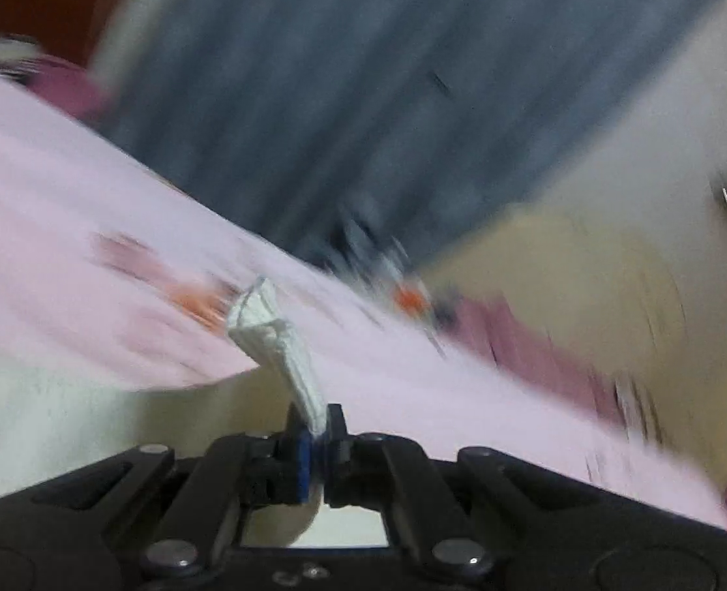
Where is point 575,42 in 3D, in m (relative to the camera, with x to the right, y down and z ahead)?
(0.710, -0.816, 1.327)

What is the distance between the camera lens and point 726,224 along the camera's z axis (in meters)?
1.77

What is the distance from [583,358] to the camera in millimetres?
1963

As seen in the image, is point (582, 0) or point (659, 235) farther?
point (659, 235)

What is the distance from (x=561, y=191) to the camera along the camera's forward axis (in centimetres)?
159.5

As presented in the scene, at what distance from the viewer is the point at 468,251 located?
165.6 centimetres

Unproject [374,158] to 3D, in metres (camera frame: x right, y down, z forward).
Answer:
(0.038, -0.419, 1.453)

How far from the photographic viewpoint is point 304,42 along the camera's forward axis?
1.25m

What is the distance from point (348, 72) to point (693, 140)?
1.40 metres

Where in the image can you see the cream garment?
(283, 352)

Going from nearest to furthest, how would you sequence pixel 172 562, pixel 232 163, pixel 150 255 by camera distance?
pixel 172 562, pixel 150 255, pixel 232 163

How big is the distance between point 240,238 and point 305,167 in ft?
3.47

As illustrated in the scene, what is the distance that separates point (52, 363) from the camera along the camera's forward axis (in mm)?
203

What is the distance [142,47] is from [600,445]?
1473mm

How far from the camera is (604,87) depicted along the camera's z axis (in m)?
1.41

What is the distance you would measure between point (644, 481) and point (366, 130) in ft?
3.87

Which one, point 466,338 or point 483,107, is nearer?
point 483,107

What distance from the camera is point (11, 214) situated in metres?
0.24
